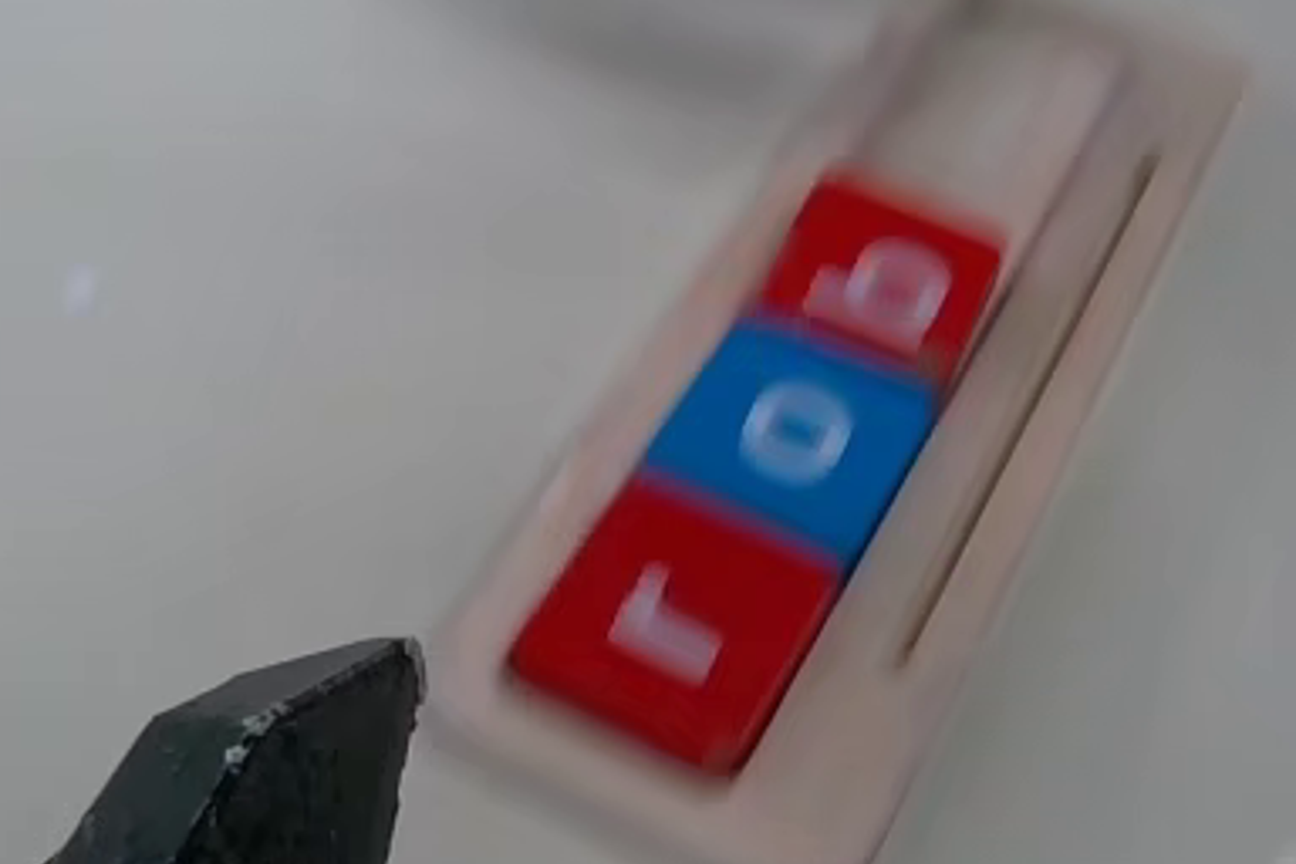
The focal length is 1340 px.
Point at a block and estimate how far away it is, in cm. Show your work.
Position in the image: (676, 622)
Endpoints: (569, 566), (791, 681)
Span in the image = √((791 − 569)² + (681 − 566)²) = 250 px
Physical span ≈ 3.2 cm
Distance from the camera = focal length × physical span / span in the image = 1340 × 3.2 / 250 = 17.2 cm
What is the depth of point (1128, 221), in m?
0.22
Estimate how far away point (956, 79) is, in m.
0.23
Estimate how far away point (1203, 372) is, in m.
0.20
